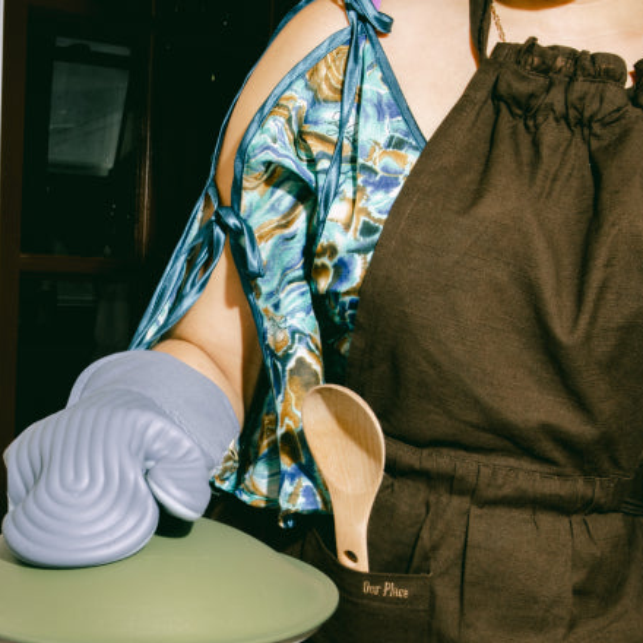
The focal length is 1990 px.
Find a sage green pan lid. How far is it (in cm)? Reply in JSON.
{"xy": [138, 601], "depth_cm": 116.6}
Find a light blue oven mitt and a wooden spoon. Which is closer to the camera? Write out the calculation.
Light blue oven mitt: at (116, 461), depth ~ 125.9 cm
Wooden spoon: at (347, 462), depth ~ 148.9 cm
Depths: 125.9 < 148.9
Closer to the camera: light blue oven mitt
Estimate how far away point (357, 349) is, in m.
1.53
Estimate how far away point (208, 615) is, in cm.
117.2
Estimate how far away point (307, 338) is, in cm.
155.6
